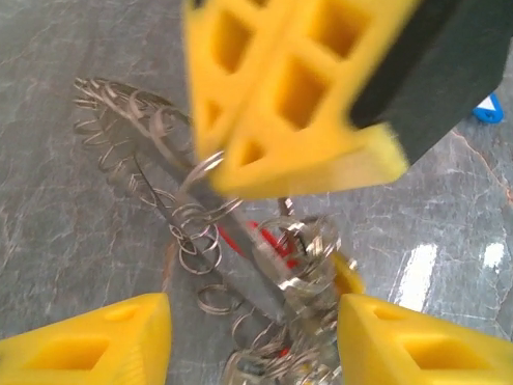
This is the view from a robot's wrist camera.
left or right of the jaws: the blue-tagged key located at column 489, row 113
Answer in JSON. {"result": "right"}
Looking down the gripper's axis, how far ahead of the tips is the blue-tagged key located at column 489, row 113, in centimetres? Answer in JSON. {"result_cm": 19.5}
